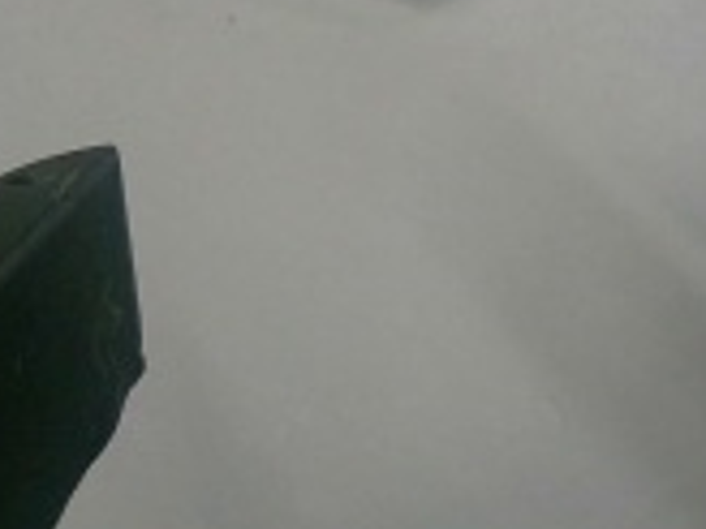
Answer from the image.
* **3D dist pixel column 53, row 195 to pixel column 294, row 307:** 8.3 centimetres.
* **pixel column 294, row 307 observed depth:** 16.8 centimetres.
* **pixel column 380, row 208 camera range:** 16.8 centimetres.
